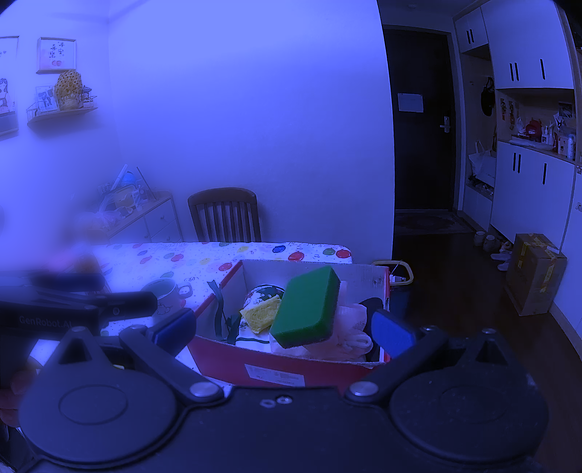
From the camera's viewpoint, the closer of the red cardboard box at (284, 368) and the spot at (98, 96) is the red cardboard box at (284, 368).
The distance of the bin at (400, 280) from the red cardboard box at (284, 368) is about 1265 mm.
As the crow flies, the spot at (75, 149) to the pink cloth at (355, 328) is 1587 mm.
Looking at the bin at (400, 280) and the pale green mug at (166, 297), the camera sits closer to the pale green mug.
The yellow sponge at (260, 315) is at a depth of 400 mm.
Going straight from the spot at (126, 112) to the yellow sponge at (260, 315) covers 1636 mm.
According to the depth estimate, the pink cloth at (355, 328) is 332 mm from the camera.
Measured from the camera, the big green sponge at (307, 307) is 304 mm away.
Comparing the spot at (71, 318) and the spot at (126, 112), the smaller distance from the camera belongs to the spot at (71, 318).
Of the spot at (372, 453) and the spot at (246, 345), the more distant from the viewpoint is the spot at (246, 345).
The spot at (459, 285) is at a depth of 1612 mm.
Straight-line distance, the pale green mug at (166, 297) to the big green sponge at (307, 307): 321 mm.
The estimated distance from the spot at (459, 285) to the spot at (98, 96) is 2687 mm.
